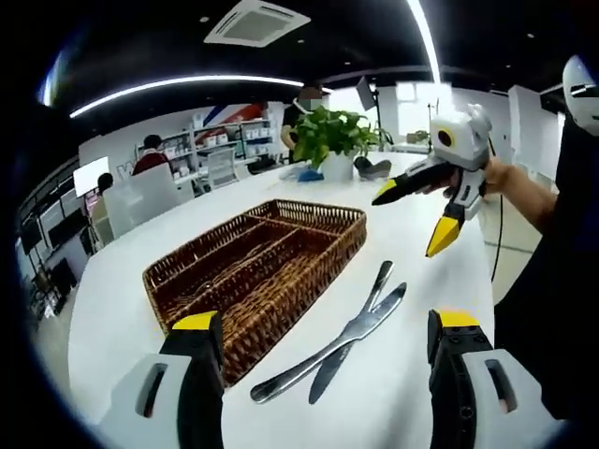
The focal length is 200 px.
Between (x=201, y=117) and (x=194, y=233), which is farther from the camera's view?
(x=201, y=117)

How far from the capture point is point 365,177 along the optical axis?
2.545 feet

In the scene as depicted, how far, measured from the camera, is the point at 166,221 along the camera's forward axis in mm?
620

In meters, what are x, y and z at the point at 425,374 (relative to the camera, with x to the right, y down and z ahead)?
(0.104, 0.139, 0.132)

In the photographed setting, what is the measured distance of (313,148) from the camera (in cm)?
68.0

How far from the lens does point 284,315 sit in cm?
19.5

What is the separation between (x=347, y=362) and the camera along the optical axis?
0.16 meters

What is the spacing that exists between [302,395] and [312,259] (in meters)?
0.21

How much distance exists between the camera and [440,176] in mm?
234

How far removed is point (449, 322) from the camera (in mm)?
79

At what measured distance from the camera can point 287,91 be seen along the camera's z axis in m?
4.13

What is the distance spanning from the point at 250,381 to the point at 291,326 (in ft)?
0.27

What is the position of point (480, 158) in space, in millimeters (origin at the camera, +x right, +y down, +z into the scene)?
(207, -91, 175)

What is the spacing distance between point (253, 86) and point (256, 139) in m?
1.39

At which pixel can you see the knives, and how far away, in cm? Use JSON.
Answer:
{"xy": [342, 342], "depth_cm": 18.5}

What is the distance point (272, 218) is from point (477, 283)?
1.485 feet

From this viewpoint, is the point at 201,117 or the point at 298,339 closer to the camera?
the point at 298,339

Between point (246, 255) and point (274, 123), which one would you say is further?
point (274, 123)
